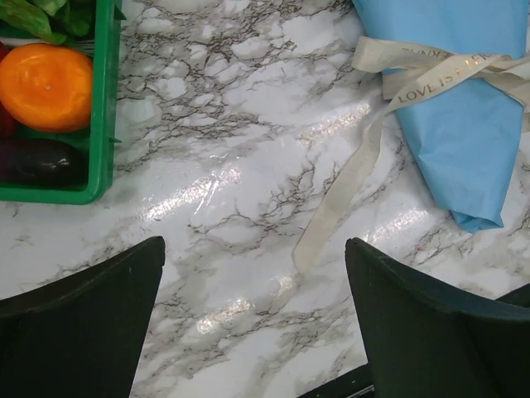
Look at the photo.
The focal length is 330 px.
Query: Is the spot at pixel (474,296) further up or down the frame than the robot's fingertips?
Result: down
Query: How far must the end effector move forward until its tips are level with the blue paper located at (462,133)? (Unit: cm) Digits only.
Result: 18.1
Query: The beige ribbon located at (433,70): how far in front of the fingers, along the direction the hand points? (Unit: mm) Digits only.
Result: 201
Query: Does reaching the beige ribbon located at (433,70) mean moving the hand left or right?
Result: right
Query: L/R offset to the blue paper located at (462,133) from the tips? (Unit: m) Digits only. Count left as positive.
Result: -0.204
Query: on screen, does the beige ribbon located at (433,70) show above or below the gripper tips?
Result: above
